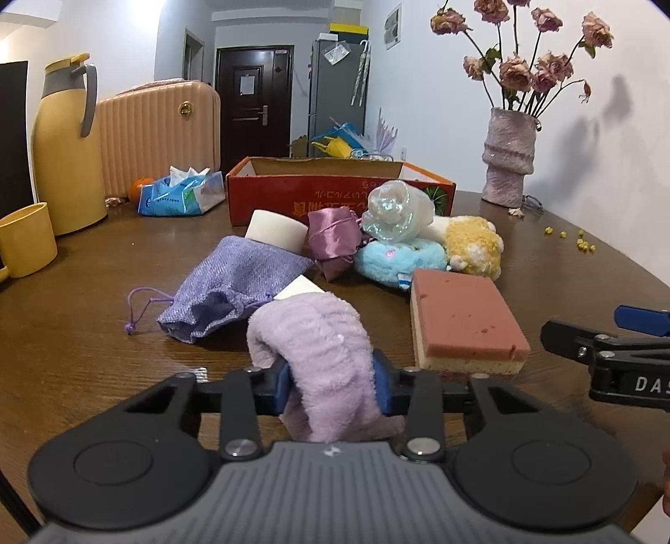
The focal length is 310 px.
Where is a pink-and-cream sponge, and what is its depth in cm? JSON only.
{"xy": [461, 322], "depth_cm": 19.0}
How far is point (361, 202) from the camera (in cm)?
42.5
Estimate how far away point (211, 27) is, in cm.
319.3
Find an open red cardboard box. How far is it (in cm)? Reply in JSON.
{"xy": [335, 188], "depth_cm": 41.1}
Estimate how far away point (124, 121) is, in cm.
47.1
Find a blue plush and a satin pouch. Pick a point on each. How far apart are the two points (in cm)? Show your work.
Blue plush: pixel (398, 260), depth ≈ 26.8 cm
Satin pouch: pixel (335, 239), depth ≈ 27.8 cm
Offset across the image ≈ 5.8 cm
Depth offset = 27.8 − 26.8 = 1.0 cm
Total distance = √(offset across the image² + depth offset²) = √(5.8² + 1.0²) = 5.9 cm
